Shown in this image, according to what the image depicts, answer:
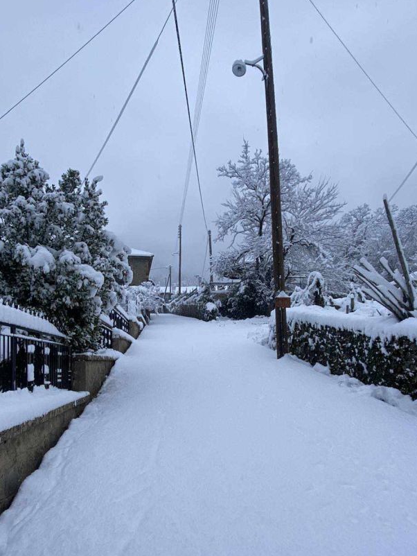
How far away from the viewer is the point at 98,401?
19.2ft

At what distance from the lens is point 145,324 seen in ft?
72.7

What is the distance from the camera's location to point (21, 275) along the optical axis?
5.29 metres

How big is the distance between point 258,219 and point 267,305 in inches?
195

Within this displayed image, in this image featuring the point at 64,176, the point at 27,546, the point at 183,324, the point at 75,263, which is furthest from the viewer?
the point at 183,324

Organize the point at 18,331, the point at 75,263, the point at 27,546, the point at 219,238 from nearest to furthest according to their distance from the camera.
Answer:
the point at 27,546, the point at 18,331, the point at 75,263, the point at 219,238

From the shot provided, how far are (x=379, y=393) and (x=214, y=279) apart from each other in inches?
832

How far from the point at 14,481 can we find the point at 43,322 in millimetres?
1754

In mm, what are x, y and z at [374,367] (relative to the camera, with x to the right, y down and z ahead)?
(2357, 1277, 5863)

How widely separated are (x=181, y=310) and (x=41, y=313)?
28975 millimetres

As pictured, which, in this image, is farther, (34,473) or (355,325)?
(355,325)

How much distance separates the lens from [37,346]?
4.48 metres

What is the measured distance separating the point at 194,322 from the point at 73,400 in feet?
60.0

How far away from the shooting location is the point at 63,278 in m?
5.23

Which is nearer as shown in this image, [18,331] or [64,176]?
[18,331]

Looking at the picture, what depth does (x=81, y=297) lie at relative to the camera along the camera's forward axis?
17.9ft

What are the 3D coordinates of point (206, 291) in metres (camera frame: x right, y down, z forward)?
(-0.19, 1.02, 28.85)

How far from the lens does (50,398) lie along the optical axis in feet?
13.7

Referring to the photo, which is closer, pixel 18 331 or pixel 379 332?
pixel 18 331

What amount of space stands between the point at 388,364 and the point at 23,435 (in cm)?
456

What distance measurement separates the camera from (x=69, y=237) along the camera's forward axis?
5939 mm

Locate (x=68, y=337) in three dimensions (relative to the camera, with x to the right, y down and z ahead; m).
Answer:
(-1.83, 0.79, 5.40)

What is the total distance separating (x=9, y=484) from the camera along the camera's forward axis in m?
3.05
